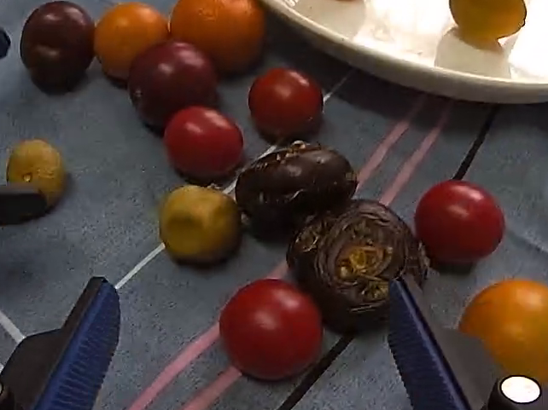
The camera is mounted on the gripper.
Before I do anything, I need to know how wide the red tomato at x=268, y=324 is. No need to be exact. 3 centimetres
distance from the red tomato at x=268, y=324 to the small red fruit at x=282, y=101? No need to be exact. 10 centimetres
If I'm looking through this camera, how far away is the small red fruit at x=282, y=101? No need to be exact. 21 centimetres
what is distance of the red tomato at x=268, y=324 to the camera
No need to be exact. 14 centimetres
